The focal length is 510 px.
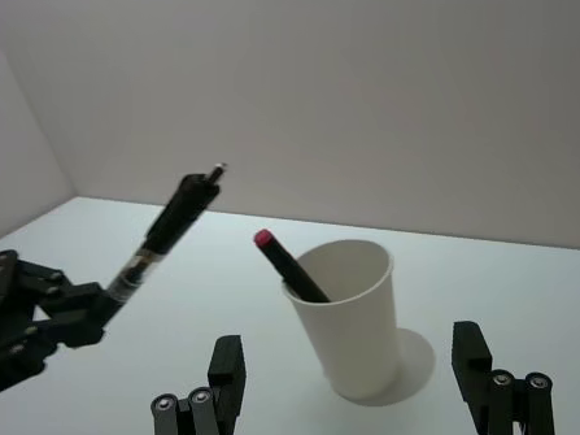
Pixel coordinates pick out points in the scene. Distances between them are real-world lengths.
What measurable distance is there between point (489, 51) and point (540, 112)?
74 millimetres

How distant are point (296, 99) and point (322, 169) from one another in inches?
3.75

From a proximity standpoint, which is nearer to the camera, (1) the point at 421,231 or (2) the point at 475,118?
(2) the point at 475,118

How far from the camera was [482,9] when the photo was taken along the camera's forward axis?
0.435 metres

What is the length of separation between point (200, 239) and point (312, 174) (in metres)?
0.189

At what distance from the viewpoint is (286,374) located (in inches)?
19.07

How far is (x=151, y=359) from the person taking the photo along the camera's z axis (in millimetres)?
558

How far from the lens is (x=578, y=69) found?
415 mm

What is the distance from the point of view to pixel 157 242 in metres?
0.223

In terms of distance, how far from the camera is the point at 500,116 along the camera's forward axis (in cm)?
47.9

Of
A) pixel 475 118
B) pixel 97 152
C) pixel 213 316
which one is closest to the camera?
pixel 475 118

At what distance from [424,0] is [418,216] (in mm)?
248

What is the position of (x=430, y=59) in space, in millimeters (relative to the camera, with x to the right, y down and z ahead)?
(138, -156, 487)

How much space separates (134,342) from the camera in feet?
1.938

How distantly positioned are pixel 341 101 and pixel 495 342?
0.990 feet

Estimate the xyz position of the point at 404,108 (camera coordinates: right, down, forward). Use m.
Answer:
(0.122, -0.117, 0.535)

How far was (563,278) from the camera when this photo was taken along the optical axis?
48.2 cm

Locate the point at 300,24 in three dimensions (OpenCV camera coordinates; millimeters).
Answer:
(11, -211, 549)

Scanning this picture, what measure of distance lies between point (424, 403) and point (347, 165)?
0.302 meters

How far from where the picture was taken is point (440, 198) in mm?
571

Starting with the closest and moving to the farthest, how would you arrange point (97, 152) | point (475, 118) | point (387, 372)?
1. point (387, 372)
2. point (475, 118)
3. point (97, 152)

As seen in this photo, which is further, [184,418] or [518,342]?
[518,342]

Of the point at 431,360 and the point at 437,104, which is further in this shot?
the point at 437,104
